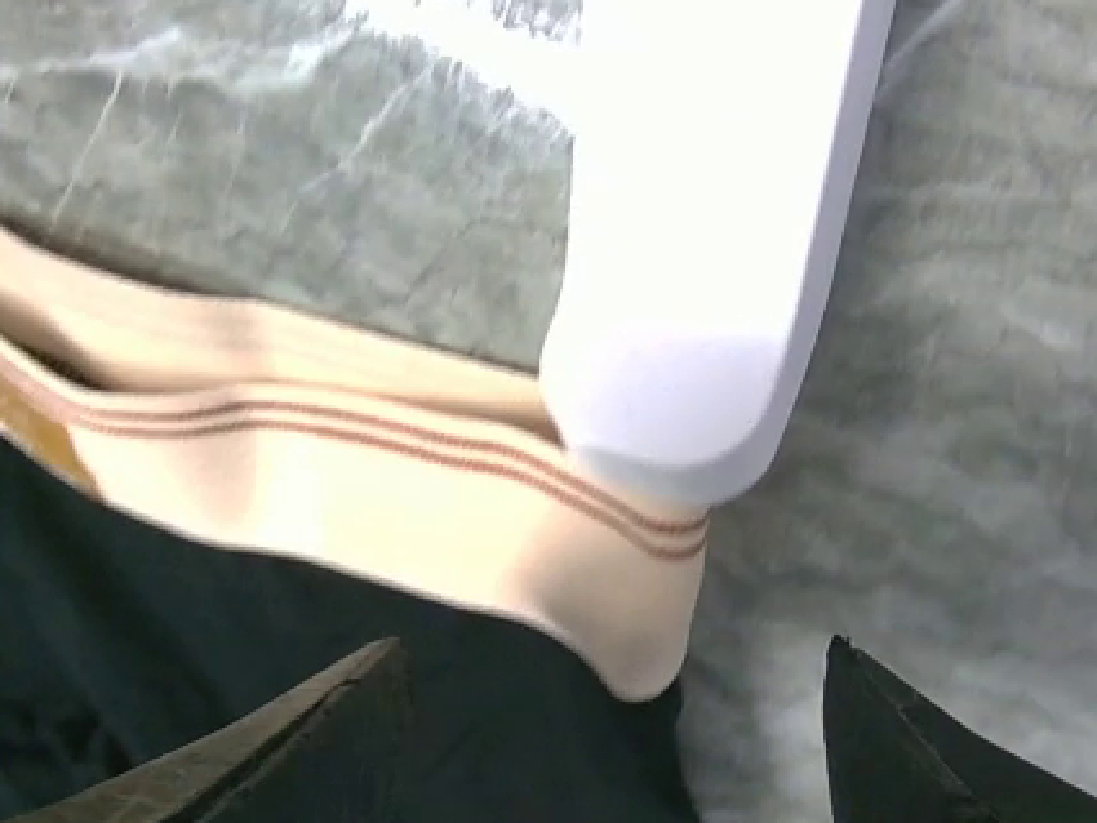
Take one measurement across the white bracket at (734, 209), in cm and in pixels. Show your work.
Actual span: about 3.0 cm
Edge pixels: (574, 192), (844, 221)
Span in the image = sqrt((844 - 574)^2 + (221 - 192)^2) = 272 px
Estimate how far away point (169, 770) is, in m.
0.10
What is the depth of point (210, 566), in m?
0.21
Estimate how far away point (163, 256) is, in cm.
16.9
